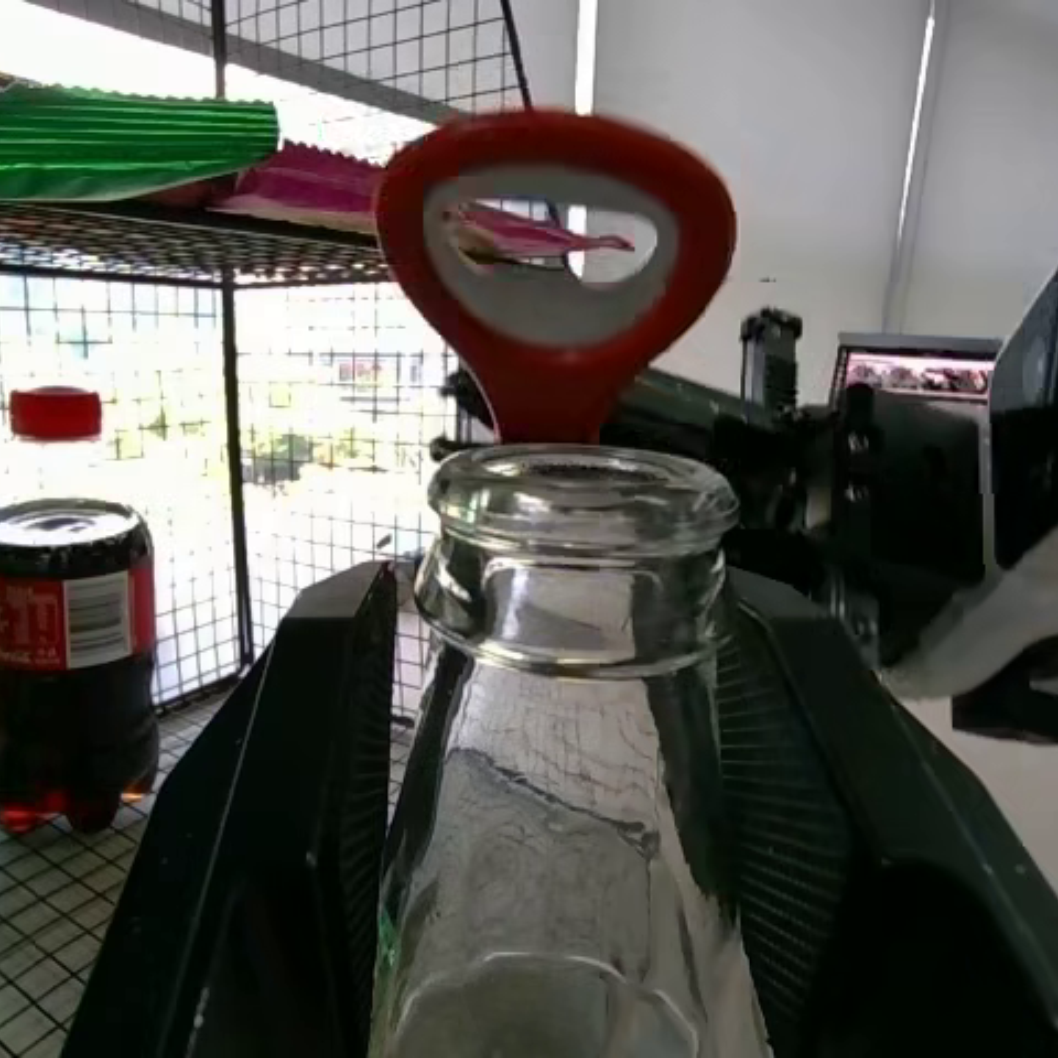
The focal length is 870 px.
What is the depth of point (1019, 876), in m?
0.06
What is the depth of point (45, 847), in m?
0.31
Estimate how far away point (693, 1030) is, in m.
0.08
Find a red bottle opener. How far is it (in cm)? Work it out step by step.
Location: (554, 342)
Opposite edges: (439, 333), (702, 162)
Apparent span = sqrt((702 - 439)**2 + (333 - 162)**2) = 314 px
Actual span ~ 3.3 cm
Depth = focal length * actual span / apparent span = 870 * 3.3 / 314 = 9.1 cm
